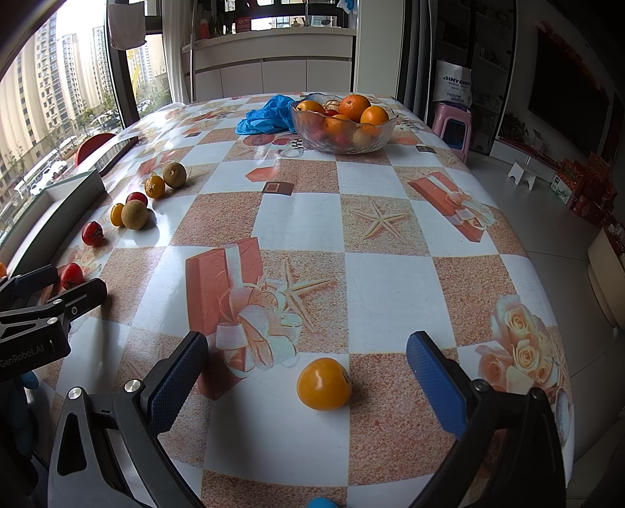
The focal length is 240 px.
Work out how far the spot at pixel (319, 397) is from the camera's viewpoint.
8.6cm
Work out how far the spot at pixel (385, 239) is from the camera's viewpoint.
16.2cm
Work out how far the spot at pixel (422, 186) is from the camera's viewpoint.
20.7cm
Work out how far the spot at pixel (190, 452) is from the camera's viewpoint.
7.7cm
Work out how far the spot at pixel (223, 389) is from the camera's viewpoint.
10.0cm
